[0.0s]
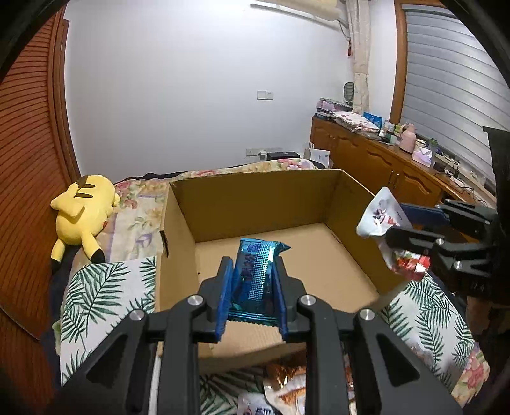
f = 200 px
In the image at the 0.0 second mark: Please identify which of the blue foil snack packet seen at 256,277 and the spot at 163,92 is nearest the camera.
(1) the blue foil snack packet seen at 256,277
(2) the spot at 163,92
1
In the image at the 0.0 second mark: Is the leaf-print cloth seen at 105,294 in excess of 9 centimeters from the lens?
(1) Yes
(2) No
1
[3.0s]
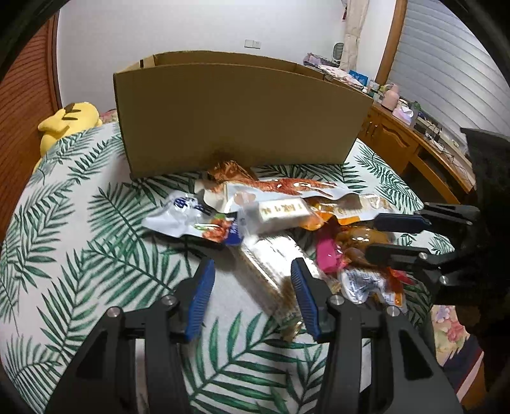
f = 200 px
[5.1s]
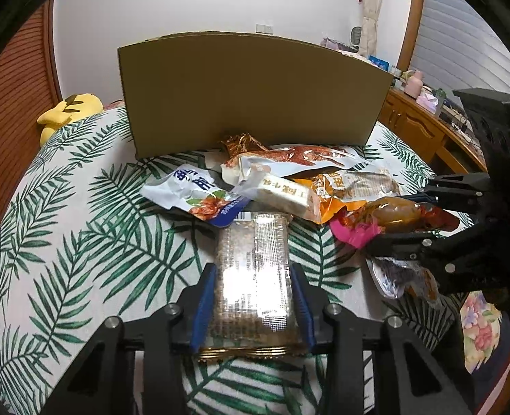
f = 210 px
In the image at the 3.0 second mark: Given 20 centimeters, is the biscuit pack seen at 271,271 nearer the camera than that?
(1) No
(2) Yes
2
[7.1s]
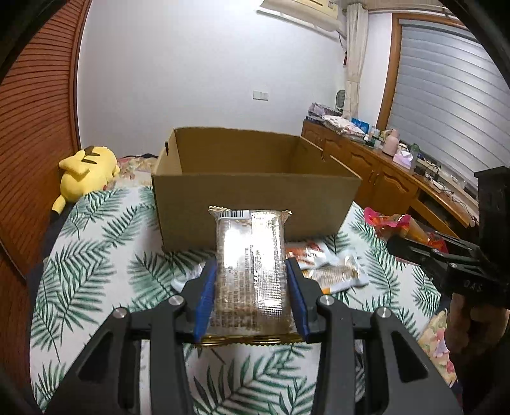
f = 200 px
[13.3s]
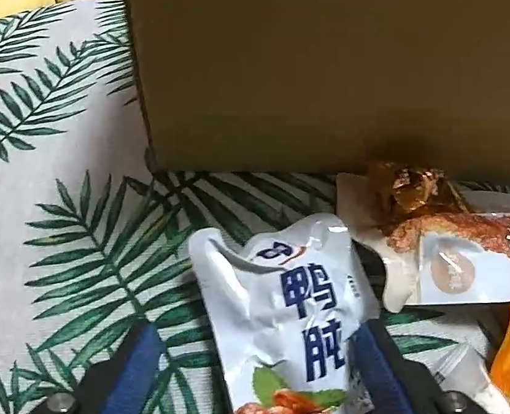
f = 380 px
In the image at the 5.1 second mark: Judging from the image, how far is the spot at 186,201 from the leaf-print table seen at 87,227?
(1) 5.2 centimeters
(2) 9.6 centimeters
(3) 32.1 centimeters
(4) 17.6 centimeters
2
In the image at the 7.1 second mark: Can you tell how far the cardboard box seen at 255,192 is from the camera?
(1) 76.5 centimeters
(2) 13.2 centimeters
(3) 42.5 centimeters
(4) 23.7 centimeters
4
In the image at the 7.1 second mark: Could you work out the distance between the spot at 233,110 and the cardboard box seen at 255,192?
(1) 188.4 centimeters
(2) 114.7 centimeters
1
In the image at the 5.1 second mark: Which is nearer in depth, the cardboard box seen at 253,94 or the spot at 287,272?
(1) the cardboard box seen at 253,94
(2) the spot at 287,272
2
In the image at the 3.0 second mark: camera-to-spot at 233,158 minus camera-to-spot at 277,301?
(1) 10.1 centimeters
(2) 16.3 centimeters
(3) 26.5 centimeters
1
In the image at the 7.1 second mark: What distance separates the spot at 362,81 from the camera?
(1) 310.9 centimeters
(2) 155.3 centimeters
2
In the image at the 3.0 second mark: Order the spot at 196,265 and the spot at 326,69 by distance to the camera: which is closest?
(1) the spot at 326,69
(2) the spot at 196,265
2
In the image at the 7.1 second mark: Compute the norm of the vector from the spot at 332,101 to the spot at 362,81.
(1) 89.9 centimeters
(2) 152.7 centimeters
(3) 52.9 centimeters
3
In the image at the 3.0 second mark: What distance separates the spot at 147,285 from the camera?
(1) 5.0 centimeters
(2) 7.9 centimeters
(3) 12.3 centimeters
3
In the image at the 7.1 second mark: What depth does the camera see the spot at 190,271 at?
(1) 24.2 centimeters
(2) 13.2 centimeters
1
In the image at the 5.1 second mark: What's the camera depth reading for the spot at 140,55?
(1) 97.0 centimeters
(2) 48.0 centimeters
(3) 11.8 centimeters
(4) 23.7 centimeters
3
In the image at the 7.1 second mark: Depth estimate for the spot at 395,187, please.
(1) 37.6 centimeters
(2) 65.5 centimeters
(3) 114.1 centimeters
3
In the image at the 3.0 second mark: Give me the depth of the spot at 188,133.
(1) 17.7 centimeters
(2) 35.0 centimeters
1
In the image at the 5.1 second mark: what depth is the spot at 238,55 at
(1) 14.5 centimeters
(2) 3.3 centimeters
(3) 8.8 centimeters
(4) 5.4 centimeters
1
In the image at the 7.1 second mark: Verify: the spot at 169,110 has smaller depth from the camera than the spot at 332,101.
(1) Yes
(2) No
1
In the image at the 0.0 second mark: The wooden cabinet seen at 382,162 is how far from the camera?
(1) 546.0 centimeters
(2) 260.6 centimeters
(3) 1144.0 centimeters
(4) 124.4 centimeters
4
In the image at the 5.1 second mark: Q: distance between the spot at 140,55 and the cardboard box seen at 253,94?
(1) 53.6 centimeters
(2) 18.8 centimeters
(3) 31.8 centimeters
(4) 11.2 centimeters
4
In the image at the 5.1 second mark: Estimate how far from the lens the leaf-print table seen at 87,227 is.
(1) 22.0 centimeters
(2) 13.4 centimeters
2
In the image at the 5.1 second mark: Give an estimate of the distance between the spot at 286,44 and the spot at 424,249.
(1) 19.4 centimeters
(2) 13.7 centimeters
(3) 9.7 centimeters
1
